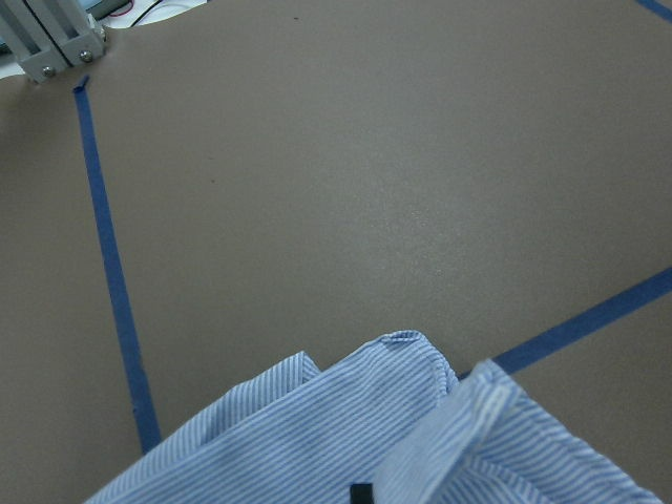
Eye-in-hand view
**Question:** Camera-to-spot at <347, 361> range?
**Answer:** 8.9 inches.

**Question:** Tell me the distance between the spot at <442, 314> and the spot at <544, 21>.
**Answer:** 9.6 inches.

**Question:** depth from camera for the spot at <478, 307>
**Answer:** 9.3 inches.

**Question:** Would you say the spot at <544, 21> is behind the spot at <631, 452>, depth-wise, from the camera's view? (yes/no)
**Answer:** Yes.

**Question:** Which of the spot at <40, 22> and the spot at <292, 450> is the camera farther from?
**Answer:** The spot at <40, 22>.

**Question:** Please verify whether the lens is less than 5 inches from the spot at <442, 314>. (yes/no)
**Answer:** No.

